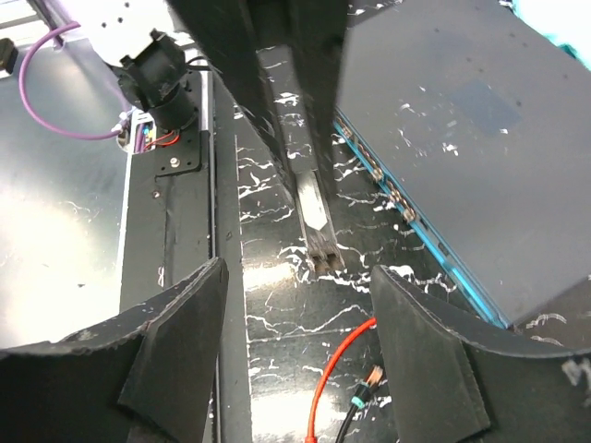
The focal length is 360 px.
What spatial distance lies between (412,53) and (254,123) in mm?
438

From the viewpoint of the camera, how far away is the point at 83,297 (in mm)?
470

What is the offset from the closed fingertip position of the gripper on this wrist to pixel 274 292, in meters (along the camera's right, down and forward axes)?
(-0.028, 0.061, 0.287)

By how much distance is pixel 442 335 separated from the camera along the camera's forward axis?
7.6cm

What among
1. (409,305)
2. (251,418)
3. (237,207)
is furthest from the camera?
(237,207)

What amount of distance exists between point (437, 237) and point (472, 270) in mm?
49

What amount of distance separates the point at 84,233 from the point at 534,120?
23.85 inches

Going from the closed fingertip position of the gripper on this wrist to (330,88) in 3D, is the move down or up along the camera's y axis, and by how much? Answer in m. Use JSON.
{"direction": "up", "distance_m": 0.071}

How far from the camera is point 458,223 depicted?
0.390m

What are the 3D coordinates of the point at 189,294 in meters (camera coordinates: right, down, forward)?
(-0.032, 0.020, 0.105)

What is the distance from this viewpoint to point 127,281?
0.466 m

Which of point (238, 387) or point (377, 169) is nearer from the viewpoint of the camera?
point (238, 387)

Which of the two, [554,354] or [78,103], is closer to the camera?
[554,354]

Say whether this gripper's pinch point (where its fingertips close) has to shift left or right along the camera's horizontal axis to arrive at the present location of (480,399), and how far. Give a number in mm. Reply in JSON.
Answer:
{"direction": "right", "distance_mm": 31}

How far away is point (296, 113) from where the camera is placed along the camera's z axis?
1.763 feet

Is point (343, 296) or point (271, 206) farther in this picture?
point (271, 206)

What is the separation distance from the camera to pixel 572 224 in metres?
0.370

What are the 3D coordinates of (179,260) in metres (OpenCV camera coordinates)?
(-0.155, 0.046, 0.467)

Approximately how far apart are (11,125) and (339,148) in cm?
57.2

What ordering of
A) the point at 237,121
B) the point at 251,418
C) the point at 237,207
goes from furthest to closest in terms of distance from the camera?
the point at 237,121
the point at 237,207
the point at 251,418

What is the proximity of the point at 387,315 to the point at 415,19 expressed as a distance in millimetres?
534

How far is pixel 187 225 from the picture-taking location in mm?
486

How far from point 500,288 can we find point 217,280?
32.2 centimetres

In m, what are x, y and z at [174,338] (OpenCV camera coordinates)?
(-0.031, 0.028, 0.089)

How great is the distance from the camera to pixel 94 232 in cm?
50.8

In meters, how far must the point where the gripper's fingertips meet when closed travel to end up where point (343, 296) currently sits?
0.285

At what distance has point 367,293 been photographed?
0.419 m
